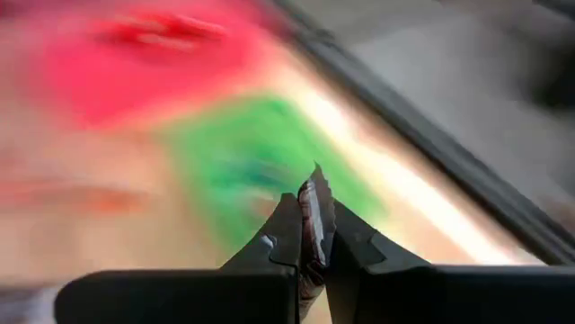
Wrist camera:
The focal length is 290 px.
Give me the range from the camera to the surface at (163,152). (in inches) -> About 11.8 inches from the camera.
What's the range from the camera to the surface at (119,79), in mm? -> I'd estimate 350 millimetres.
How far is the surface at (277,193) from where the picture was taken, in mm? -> The camera is 284 millimetres from the surface at (277,193).
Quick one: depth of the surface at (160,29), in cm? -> 40.5 centimetres.
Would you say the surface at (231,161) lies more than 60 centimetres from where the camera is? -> no
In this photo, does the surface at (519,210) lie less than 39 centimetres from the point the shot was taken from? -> yes
